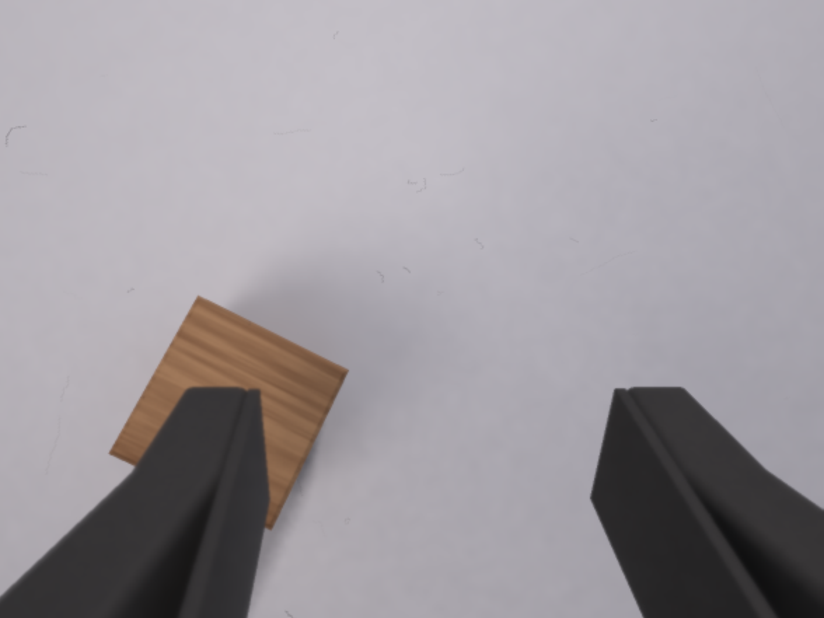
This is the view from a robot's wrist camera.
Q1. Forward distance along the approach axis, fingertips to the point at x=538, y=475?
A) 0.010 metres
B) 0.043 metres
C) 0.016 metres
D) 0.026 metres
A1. B

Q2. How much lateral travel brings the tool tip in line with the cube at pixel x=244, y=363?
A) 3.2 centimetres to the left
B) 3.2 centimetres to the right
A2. A

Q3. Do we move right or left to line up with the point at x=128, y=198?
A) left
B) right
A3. A

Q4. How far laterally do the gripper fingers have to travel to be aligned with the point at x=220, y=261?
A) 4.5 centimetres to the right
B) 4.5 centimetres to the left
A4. B

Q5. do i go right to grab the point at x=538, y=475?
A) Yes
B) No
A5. A

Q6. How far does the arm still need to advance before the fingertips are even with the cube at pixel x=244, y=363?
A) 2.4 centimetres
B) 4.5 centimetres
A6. A

